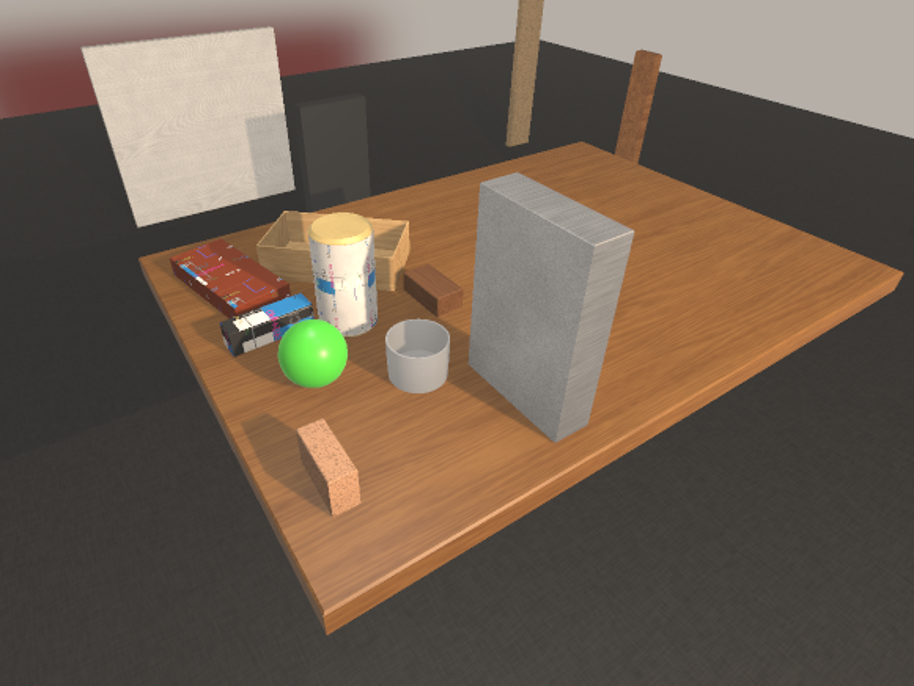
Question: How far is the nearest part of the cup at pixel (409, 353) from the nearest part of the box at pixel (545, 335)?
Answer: 2.2 centimeters

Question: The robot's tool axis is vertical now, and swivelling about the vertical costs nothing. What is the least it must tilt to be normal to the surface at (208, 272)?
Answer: 0 degrees

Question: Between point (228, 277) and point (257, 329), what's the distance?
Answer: 11.2 centimeters

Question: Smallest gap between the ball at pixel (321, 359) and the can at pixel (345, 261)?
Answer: 3.3 centimeters

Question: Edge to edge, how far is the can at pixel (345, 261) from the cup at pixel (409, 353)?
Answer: 5.3 centimeters

